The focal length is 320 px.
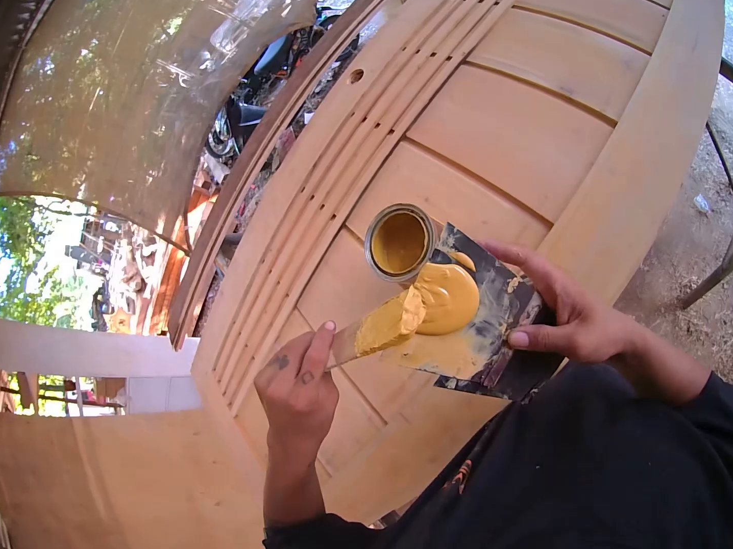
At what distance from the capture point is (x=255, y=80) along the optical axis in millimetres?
2895

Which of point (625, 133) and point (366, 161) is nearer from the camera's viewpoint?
point (625, 133)

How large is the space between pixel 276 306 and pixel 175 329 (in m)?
0.742

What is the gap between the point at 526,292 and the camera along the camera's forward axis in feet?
0.720

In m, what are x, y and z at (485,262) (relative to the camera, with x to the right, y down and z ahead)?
(0.086, -0.009, 0.217)

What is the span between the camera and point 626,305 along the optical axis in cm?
92.8

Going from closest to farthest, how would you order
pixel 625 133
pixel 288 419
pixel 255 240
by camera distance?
pixel 288 419 < pixel 625 133 < pixel 255 240

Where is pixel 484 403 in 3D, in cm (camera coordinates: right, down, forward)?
(17.5, 19.5, 42.1)

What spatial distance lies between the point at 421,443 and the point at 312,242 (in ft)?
1.528

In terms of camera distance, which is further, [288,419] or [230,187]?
[230,187]

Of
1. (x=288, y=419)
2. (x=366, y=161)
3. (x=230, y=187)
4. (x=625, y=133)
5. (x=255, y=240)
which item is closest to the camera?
(x=288, y=419)

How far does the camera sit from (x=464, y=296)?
21.8cm

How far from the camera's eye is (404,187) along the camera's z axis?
561 millimetres

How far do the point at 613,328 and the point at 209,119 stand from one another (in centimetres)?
267.3

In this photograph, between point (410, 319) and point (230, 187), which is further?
point (230, 187)

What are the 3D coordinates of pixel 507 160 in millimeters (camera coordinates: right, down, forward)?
(229, -190, 457)

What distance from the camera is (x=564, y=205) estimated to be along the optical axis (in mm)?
392

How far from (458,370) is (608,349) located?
0.124 meters

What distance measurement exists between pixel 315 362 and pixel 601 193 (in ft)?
1.411

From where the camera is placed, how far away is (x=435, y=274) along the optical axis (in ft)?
0.711

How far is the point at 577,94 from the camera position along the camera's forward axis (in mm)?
379

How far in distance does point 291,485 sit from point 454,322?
25.2 centimetres

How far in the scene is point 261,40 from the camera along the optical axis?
1.856 meters
